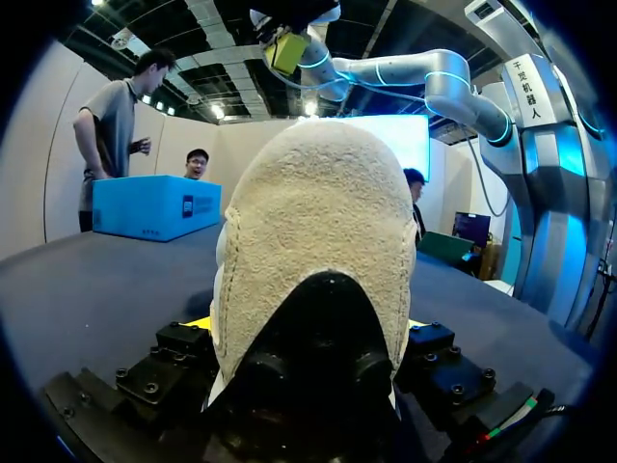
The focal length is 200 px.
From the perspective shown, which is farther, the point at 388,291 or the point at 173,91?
the point at 173,91

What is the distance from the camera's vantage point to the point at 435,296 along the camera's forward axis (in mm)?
231

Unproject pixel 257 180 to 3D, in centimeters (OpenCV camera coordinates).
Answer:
(-1.7, -1.9, 6.8)

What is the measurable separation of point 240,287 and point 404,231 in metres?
0.059

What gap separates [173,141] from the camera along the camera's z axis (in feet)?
6.338

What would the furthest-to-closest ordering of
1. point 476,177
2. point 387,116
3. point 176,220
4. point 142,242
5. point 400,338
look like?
point 476,177 > point 387,116 > point 176,220 > point 142,242 > point 400,338

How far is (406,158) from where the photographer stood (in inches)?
63.23

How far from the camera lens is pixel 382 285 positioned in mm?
63

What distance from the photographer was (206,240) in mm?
419

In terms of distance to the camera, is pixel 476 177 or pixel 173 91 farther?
pixel 173 91

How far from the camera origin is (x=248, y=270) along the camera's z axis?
0.202 ft

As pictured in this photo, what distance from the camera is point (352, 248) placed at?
6.4 cm

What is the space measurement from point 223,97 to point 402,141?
5.226 metres

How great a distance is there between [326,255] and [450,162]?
9.785 ft

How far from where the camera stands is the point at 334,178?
2.61 inches

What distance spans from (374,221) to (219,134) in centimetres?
300.7

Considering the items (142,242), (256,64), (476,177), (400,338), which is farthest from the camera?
(256,64)

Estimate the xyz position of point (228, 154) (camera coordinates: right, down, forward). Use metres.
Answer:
(-1.036, -1.075, 2.418)

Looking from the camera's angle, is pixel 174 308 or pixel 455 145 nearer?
pixel 174 308

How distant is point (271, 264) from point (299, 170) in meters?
0.032

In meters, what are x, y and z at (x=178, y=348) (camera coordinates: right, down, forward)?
(-0.050, 0.044, 0.058)

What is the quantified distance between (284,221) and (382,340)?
0.051 metres

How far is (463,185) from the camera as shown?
2.229m
